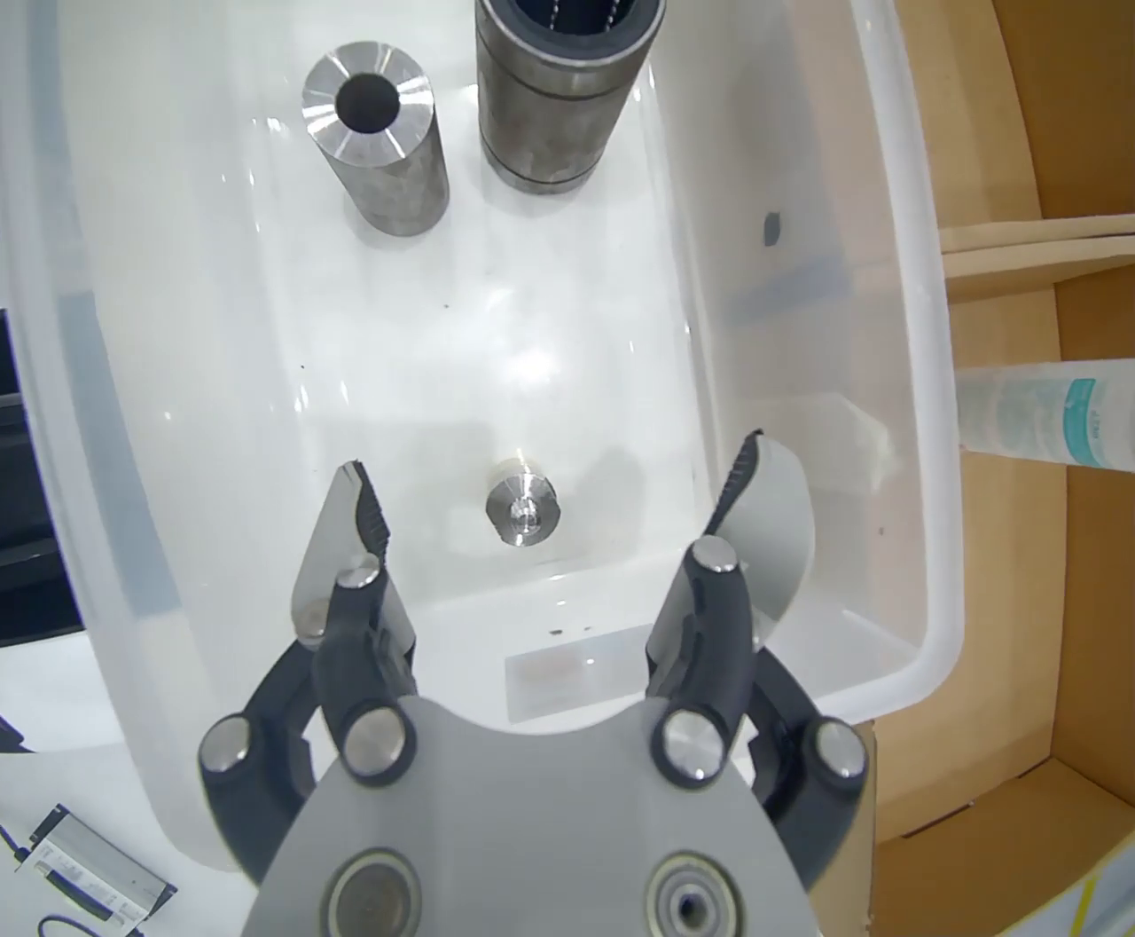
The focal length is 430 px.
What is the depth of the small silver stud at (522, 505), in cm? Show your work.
True size ≈ 3.7 cm
Endpoints: (498, 465), (543, 539)
Size in pixels = √((543 - 498)² + (539 - 465)²) = 87 px
Distance = focal length × true size / size in pixels = 430 × 3.7 / 87 = 18.3 cm
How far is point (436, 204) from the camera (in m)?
0.156
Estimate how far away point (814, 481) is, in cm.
13.3
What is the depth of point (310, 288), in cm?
16.5
